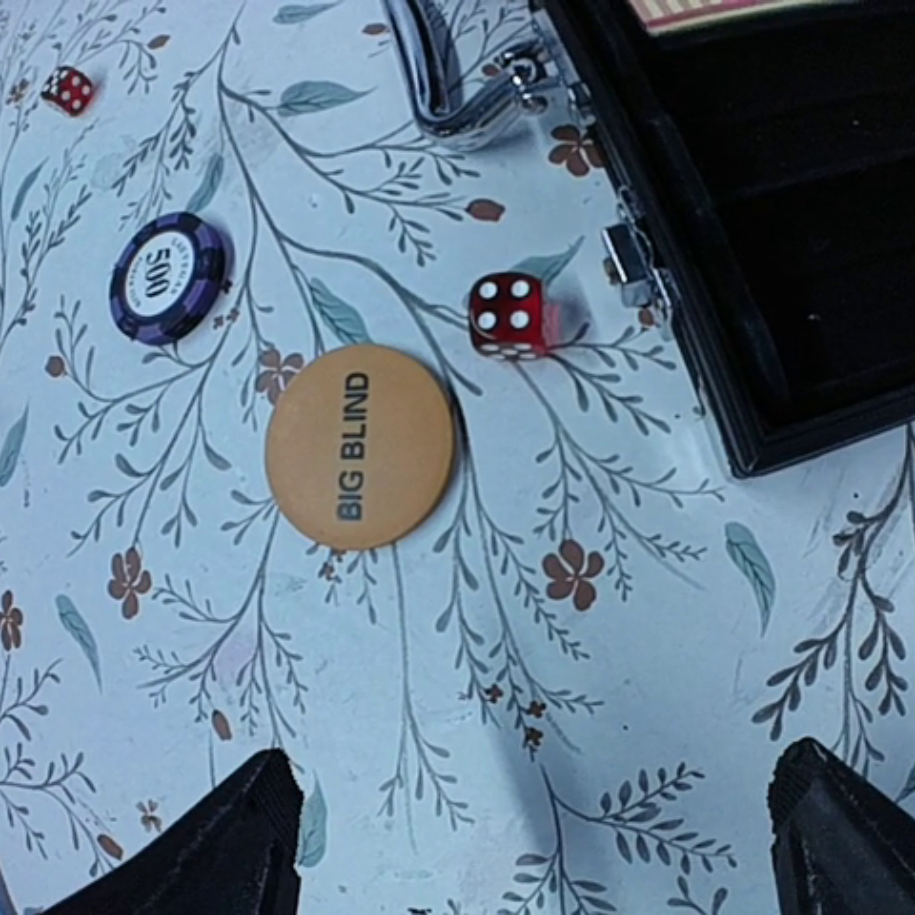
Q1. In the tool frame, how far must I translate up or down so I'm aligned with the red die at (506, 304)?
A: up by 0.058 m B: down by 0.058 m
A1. A

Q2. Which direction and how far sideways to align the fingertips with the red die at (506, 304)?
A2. Left by 0.006 m

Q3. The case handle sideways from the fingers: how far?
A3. Left by 0.014 m

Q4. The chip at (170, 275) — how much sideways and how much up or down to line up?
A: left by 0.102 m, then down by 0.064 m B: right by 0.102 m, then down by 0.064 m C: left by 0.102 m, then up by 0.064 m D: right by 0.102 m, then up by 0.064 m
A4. C

